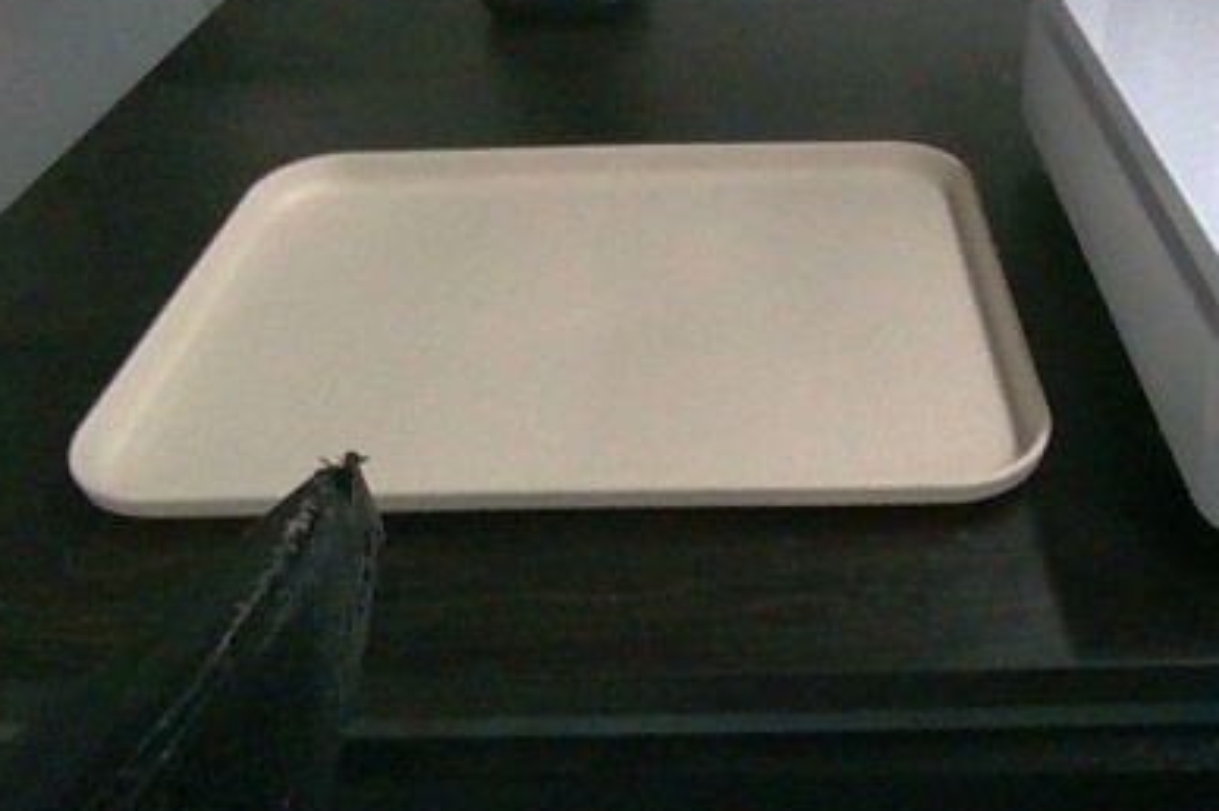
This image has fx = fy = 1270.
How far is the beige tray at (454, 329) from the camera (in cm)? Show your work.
Physical size ≈ 30.7 cm
Endpoints: (146, 335), (1017, 320)
Apparent size = √((1017 − 146)² + (335 − 320)²) = 871 px
Distance from the camera = focal length × physical size ÷ apparent size = 1270 × 30.7 ÷ 871 = 44.8 cm
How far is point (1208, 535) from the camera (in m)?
0.36
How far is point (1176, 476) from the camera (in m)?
0.38
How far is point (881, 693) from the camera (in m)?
0.33
